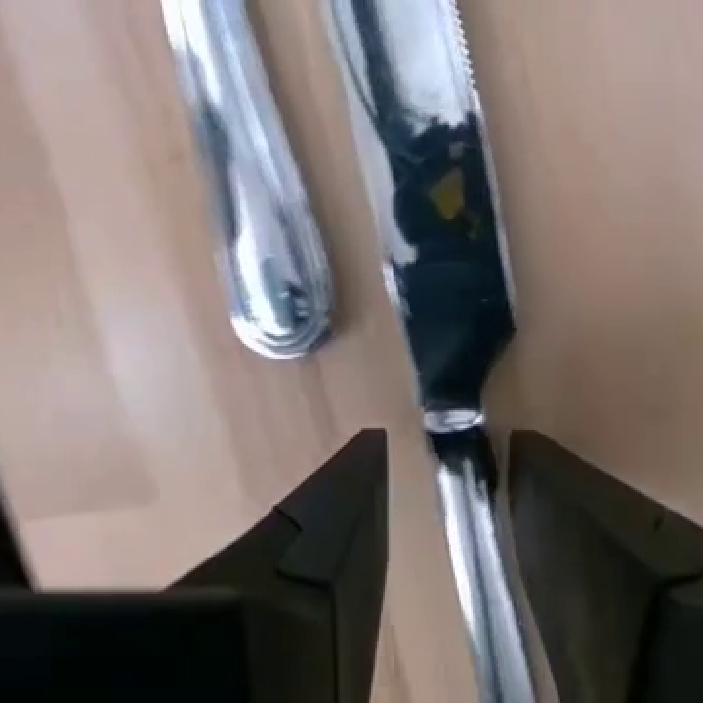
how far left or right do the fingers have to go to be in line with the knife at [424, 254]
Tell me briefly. Roughly 6 millimetres left.
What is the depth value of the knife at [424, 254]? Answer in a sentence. It's roughly 97 millimetres from the lens.
